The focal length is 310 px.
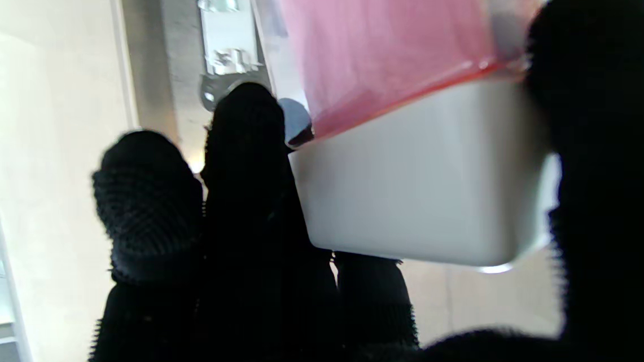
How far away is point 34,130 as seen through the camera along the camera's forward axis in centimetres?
44.7

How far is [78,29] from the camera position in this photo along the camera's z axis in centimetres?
44.6

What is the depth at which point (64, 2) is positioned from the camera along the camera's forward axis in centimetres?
43.8

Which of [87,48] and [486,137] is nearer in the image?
[486,137]

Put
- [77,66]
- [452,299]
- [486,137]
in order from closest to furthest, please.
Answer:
1. [486,137]
2. [77,66]
3. [452,299]

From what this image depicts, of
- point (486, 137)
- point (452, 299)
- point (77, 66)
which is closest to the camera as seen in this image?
point (486, 137)

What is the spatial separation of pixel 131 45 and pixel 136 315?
0.517 metres

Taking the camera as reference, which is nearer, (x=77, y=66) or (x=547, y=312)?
(x=77, y=66)

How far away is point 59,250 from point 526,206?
2.021ft

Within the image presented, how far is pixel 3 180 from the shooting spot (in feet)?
1.452

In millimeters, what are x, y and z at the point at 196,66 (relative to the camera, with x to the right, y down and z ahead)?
(-196, -178, 471)

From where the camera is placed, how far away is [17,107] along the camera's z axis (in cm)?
44.0

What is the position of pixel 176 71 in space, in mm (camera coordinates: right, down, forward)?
(-227, -171, 472)

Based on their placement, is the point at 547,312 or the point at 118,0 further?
the point at 547,312

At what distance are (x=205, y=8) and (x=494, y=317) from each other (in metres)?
0.717

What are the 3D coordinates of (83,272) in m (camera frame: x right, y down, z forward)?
(-0.382, 0.146, 0.472)

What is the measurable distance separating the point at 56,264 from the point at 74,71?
0.303 meters

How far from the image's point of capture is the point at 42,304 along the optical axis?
46.1cm

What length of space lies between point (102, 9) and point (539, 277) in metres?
0.862

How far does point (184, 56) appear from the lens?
47.0cm

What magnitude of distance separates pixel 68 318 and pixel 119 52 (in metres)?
0.432

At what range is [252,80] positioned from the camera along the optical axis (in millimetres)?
478

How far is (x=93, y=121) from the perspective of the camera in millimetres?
461
